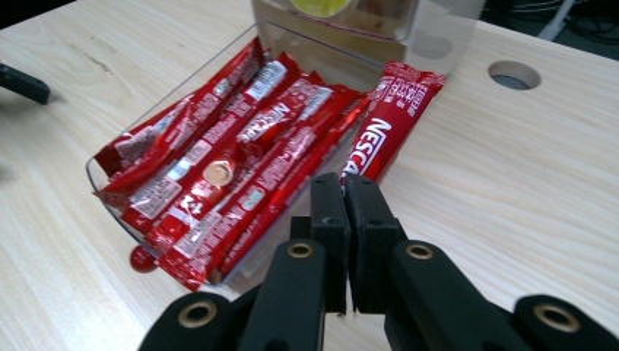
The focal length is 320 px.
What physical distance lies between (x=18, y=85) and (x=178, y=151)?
24.2 cm

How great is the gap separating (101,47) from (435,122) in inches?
15.48

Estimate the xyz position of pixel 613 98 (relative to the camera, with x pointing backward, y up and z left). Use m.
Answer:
(-0.290, 0.070, -0.280)

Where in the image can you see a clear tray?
(101,176)

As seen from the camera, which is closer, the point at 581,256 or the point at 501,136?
the point at 581,256

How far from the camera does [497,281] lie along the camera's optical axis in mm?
197

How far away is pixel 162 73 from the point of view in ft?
1.125

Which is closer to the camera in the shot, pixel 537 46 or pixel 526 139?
pixel 526 139

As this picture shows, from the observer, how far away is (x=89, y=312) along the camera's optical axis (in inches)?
7.74

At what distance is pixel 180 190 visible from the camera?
183 millimetres

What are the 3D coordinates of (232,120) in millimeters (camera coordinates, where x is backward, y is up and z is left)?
(-202, 35, 48)

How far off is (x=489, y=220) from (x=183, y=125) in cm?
21.5

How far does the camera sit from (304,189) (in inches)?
6.47

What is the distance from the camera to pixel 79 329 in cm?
19.0

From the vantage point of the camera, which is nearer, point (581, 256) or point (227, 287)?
point (227, 287)

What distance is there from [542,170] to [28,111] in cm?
47.3

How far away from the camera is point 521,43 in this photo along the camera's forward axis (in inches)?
13.74

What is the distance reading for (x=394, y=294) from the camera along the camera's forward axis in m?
0.070
